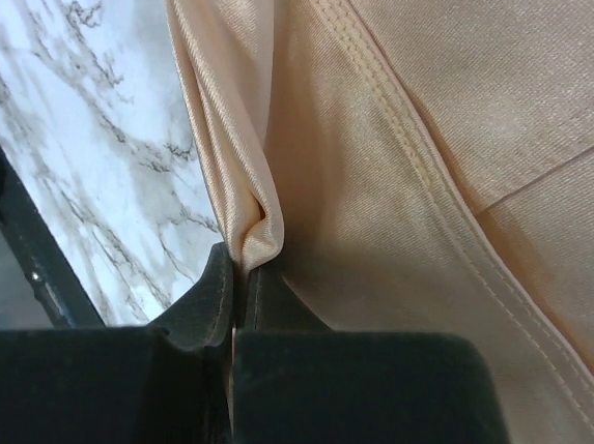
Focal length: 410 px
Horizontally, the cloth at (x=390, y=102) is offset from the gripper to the right.
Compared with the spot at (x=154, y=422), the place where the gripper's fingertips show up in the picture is higher.
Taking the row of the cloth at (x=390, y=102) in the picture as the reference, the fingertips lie below it.
